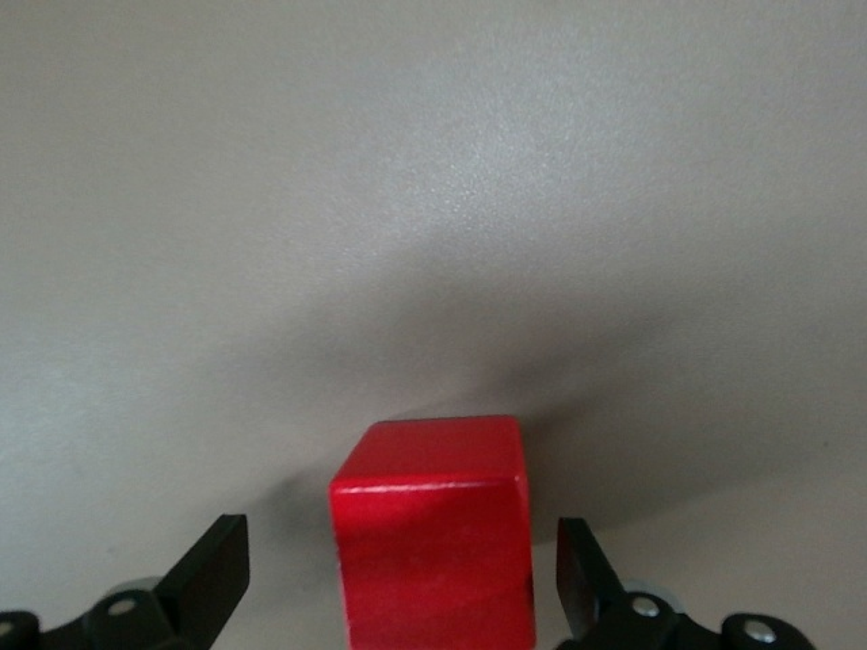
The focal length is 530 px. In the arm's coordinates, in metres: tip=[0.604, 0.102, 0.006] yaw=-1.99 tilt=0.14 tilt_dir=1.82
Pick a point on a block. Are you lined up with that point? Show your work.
Block: at (434, 530)
Spot straight below the gripper: (404, 529)
Offset right in the image ≈ 0.013 m
Offset up in the image ≈ 0.021 m
Image right, in the arm's axes = (cos(yaw), sin(yaw)) = (cos(-1.99), sin(-1.99)) = (-0.407, -0.913)
Image up, in the arm's axes = (-sin(yaw), cos(yaw)) = (0.913, -0.407)
Move = offset right × image right + offset up × image up = 0.013 × (-0.407, -0.913) + 0.021 × (0.913, -0.407) = (0.014, -0.020) m
Target = tip + move = (0.604, 0.102) + (0.014, -0.020) = (0.618, 0.082) m
Length of the move = √(0.014² + (-0.020)²) = 0.024 m
Lined up (within 0.02 m)? 0.024 ≥ 0.02, so no
